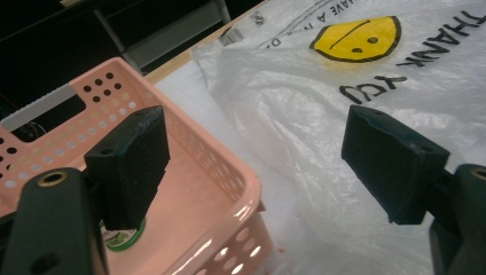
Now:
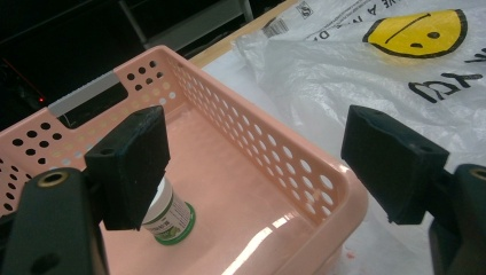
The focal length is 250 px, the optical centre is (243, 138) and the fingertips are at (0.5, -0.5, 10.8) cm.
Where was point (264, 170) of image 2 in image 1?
[209, 174]
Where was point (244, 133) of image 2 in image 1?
[187, 140]
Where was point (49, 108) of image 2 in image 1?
[2, 122]
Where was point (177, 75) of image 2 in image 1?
[134, 85]
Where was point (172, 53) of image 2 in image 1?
[125, 64]
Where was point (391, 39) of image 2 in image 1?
[335, 45]
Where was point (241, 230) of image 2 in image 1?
[189, 230]
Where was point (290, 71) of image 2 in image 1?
[235, 79]
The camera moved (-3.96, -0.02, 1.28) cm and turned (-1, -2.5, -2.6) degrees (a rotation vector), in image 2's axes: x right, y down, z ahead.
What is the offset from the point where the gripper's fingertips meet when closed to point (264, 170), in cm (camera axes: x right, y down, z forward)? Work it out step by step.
Same point in image 1: (209, 174)
Lens distortion: small
With the camera's turn undone = (209, 174) rotated by (1, 2.5, 2.6) degrees = (219, 168)
Parallax in x = 219 − 264 = -45 px
Pixels from centre = 219 − 243 = -24 px
Depth = (focal length × move right − pixels from centre × move ahead) / parallax = (250 × (-3.96) − (-24) × 1.28) / (-45) = (-990 − (-30.72)) / (-45) = -959.28 / (-45) = 21.3 cm
Right of the camera = (x − centre x) × depth / focal length = (264 − 243) × 21.3 / 250 = 1.8 cm
Down from the camera = (y − centre y) × depth / focal length = (170 − 138) × 21.3 / 250 = 2.7 cm
From the fingertips = (right, down, depth) − fingertips = (1.8, 2.7, 21.3) − (0.5, -0.5, 10.8) = (1.3, 3.2, 10.5) cm
Would the fingertips close on that exact spot? no
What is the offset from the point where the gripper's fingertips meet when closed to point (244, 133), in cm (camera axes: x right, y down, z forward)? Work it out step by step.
Same point in image 1: (187, 140)
Lens distortion: small
With the camera's turn undone = (187, 140) rotated by (1, 2.5, 2.6) degrees = (198, 133)
Parallax in x = 198 − 244 = -46 px
Pixels from centre = 198 − 243 = -45 px
Depth = (focal length × move right − pixels from centre × move ahead) / parallax = (250 × (-3.96) − (-45) × 1.28) / (-46) = (-990 − (-57.6)) / (-46) = -932.4 / (-46) = 20.3 cm
Right of the camera = (x − centre x) × depth / focal length = (244 − 243) × 20.3 / 250 = 0.1 cm
Down from the camera = (y − centre y) × depth / focal length = (133 − 138) × 20.3 / 250 = -0.4 cm
From the fingertips = (right, down, depth) − fingertips = (0.1, -0.4, 20.3) − (0.5, -0.5, 10.8) = (-0.4, 0.1, 9.5) cm
Would the fingertips close on that exact spot? no
